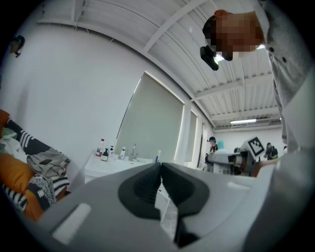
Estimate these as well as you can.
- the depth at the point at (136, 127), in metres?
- It's roughly 1.273 metres from the lens.
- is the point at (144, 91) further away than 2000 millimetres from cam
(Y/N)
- N
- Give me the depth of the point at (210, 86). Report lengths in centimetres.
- About 174.9 centimetres from the camera.
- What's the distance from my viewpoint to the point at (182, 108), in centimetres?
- Around 224.6 centimetres.
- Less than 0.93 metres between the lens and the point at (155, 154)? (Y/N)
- N
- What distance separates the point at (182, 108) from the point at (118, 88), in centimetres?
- 187.9 centimetres
